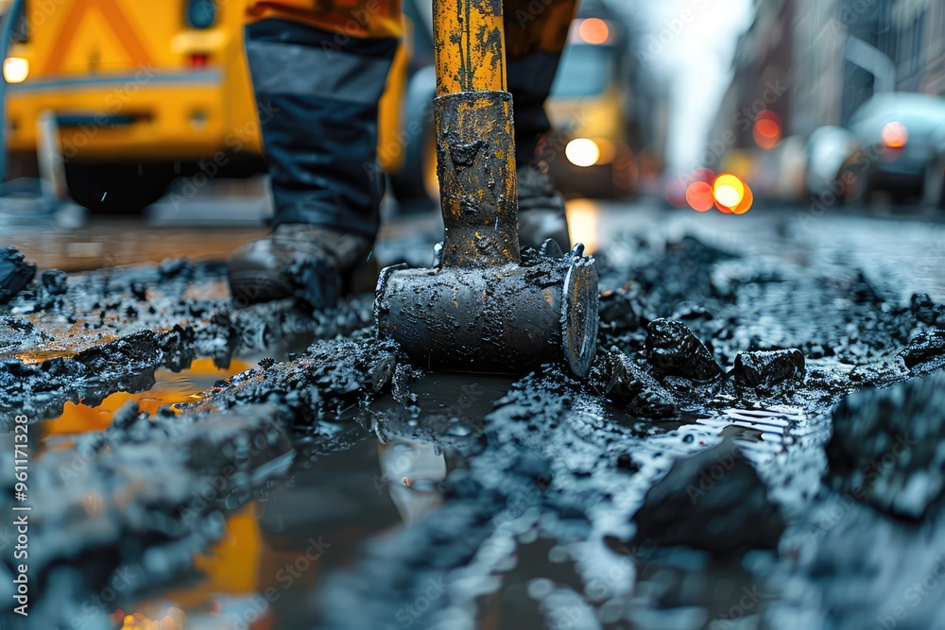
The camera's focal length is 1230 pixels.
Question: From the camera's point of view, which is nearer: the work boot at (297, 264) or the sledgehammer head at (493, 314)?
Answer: sledgehammer head

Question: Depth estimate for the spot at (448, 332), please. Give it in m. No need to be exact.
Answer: 1.14

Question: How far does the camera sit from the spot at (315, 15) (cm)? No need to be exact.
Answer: 138

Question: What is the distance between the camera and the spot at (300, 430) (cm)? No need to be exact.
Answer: 106

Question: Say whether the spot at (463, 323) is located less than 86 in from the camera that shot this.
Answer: yep

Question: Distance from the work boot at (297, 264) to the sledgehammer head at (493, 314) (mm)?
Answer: 319

